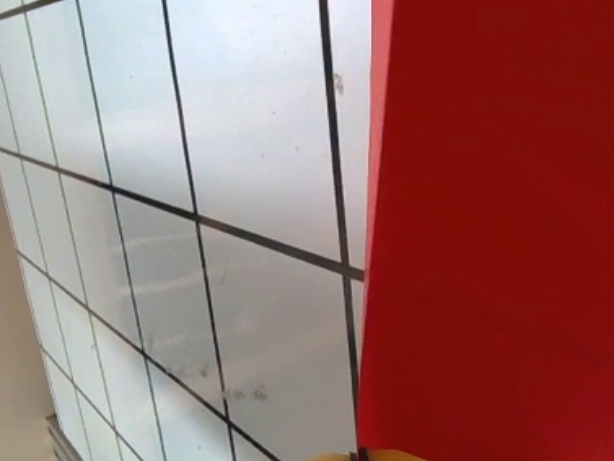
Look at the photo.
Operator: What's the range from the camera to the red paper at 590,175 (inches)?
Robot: Around 4.8 in
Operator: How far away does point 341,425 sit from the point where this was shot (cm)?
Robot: Around 22.1 cm
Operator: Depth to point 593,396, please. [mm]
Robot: Around 132 mm
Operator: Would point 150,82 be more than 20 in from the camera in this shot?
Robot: Nope
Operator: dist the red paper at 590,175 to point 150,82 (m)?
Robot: Around 0.206 m
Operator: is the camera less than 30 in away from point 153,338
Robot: Yep
